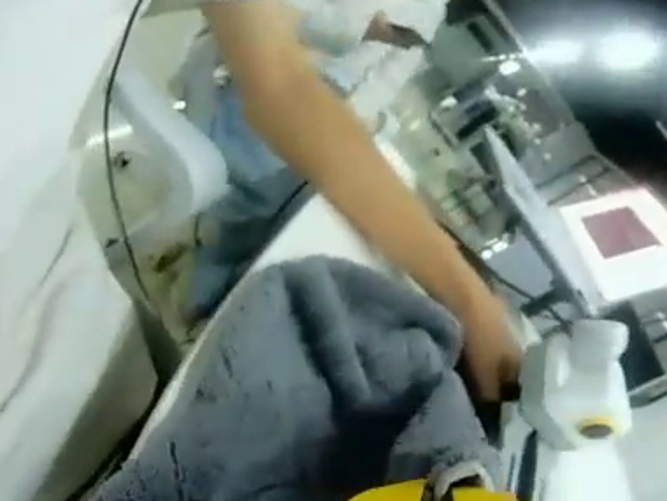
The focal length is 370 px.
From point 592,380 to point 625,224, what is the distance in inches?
21.01

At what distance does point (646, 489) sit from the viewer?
4.547 ft

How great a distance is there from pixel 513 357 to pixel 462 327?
0.04 metres

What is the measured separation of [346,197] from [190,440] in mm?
219

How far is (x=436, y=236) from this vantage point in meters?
0.29

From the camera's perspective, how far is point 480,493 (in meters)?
0.09

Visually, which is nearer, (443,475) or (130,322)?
(443,475)

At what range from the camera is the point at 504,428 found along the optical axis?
186 mm

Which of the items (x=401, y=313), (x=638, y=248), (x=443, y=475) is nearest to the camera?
(x=443, y=475)

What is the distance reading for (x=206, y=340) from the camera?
169 millimetres

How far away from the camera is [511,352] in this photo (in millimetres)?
241

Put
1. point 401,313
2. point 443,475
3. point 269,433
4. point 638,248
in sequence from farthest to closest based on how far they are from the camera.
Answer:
point 638,248 > point 401,313 > point 269,433 > point 443,475

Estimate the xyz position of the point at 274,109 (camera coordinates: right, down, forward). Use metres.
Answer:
(-0.051, -0.112, 0.283)

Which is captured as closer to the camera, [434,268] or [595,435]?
[595,435]

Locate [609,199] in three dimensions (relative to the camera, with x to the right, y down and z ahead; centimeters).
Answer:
(55.1, -13.0, 60.9)

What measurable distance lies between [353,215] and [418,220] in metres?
0.05

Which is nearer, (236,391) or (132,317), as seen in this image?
(236,391)

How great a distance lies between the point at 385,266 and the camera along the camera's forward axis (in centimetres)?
33.0

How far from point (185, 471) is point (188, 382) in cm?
4.0

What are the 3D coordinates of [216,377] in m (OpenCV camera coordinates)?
(-0.056, 0.055, 0.159)

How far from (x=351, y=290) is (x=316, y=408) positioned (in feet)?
0.25

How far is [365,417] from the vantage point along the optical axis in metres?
0.19

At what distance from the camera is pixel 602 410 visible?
16.2 centimetres
